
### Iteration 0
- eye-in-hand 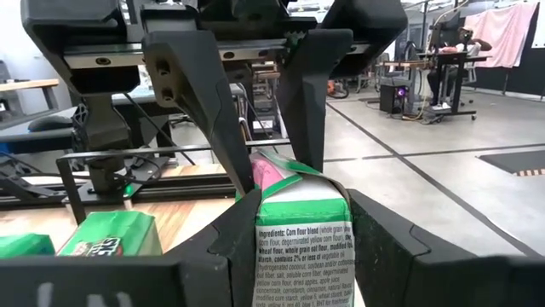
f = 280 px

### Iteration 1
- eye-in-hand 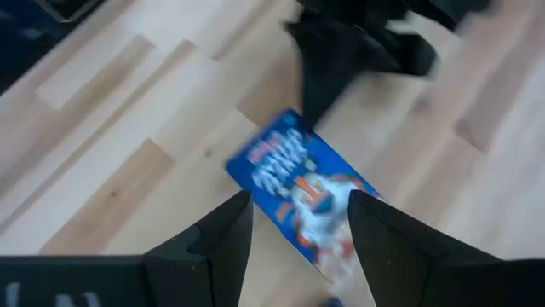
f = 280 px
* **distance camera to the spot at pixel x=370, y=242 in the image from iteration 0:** 83 millimeters
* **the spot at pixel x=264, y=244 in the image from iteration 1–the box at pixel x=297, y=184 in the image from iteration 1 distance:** 76 millimeters
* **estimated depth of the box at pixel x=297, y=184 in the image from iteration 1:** 197 millimeters
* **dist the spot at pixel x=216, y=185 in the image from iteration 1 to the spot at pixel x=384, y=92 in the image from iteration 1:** 185 millimeters
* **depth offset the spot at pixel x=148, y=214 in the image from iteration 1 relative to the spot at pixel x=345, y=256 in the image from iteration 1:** 53 millimeters
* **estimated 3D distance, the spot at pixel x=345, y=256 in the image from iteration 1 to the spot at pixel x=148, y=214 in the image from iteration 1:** 172 millimeters
